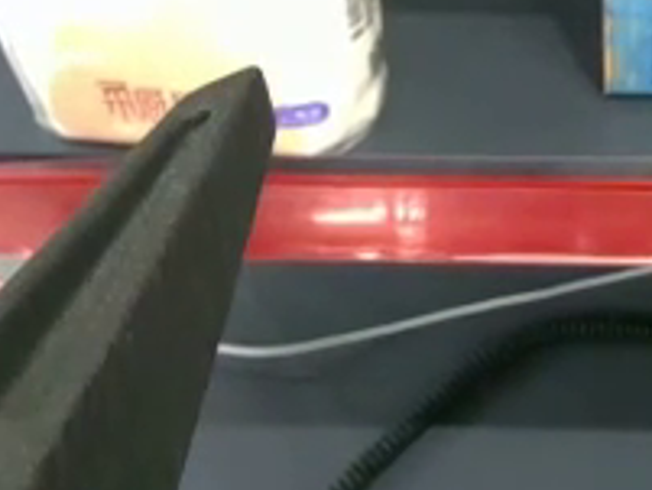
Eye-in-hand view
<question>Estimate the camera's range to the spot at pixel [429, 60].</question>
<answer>Roughly 0.503 m.</answer>
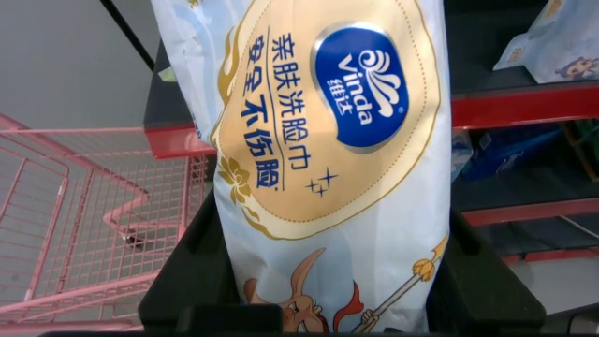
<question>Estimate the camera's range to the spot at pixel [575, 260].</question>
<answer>Roughly 1.067 m.</answer>
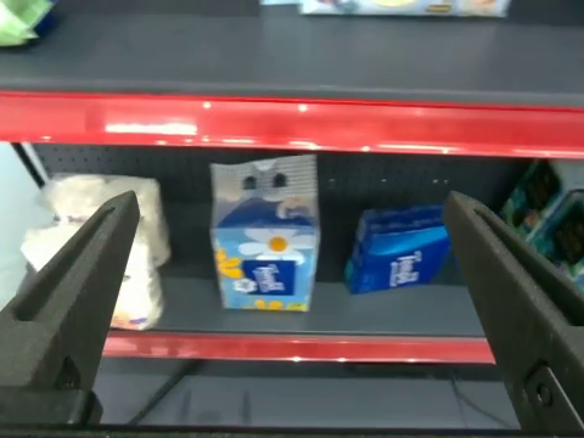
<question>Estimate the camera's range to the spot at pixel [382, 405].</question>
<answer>Roughly 0.937 m.</answer>
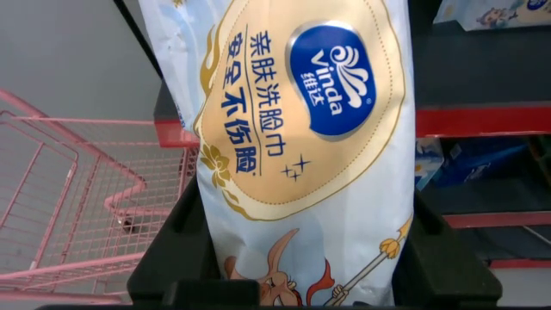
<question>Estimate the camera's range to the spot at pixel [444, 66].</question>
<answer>Roughly 0.397 m.</answer>
